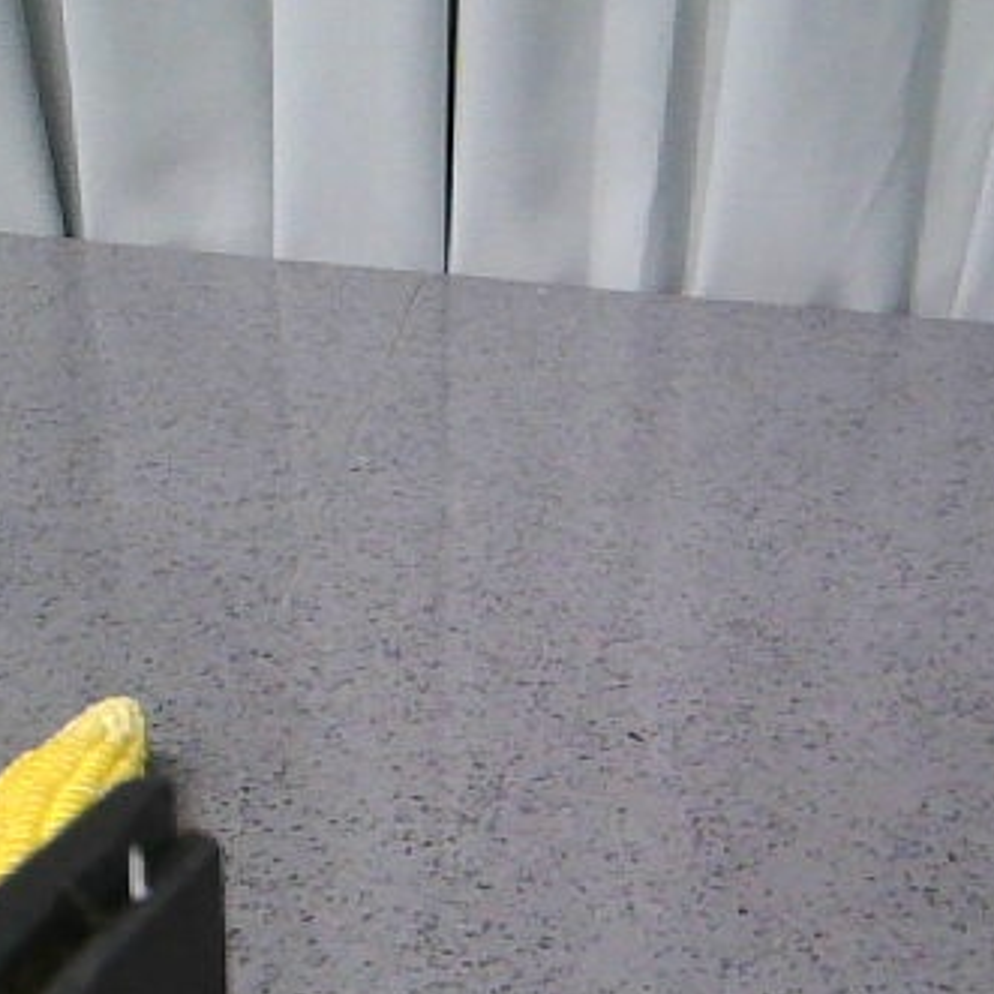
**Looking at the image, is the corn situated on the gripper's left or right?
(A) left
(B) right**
(A)

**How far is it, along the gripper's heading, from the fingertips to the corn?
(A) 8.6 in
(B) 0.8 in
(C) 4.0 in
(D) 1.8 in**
(A)

